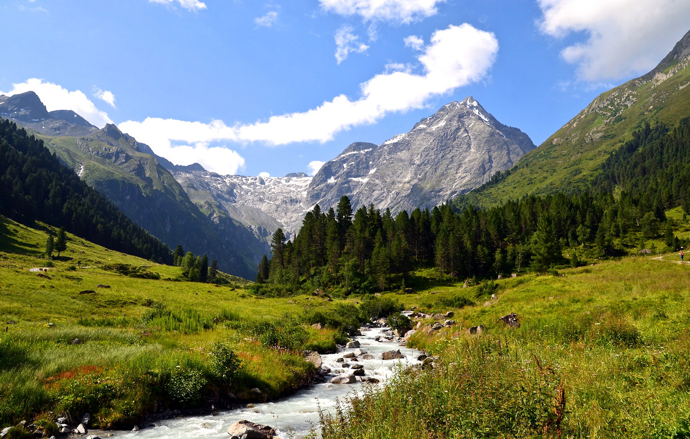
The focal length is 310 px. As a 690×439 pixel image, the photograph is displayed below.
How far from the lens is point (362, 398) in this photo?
15.4 meters

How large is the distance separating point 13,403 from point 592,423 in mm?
18435

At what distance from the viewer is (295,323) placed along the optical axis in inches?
1355

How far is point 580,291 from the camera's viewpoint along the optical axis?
2839 cm

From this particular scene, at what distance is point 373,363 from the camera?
24.5m

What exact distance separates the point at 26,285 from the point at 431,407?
48.6m

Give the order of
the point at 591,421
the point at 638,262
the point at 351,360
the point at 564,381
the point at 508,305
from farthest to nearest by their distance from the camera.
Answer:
the point at 638,262 > the point at 508,305 > the point at 351,360 > the point at 564,381 > the point at 591,421

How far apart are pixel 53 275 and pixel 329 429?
60738 millimetres

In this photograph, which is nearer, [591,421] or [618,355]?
[591,421]

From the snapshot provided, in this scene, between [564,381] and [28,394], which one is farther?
[28,394]

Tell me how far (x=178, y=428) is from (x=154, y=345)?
8344mm

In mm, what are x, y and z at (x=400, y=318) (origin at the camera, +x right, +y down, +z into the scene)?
(7467, 13217, 42156)

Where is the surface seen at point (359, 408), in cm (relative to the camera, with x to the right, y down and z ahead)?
(53, 683, 1137)

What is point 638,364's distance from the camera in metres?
12.2

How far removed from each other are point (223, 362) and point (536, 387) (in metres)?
14.9

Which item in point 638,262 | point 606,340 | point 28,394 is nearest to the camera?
point 28,394

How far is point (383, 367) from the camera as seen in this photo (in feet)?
75.4

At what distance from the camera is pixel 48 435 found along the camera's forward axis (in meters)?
11.2

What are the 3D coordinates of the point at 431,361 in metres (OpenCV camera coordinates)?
(5.57, 9.18, 20.31)

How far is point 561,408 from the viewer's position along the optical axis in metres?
6.77

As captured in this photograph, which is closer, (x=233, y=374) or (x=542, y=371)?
(x=542, y=371)

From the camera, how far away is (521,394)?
26.7 feet

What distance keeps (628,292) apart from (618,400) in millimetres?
20706
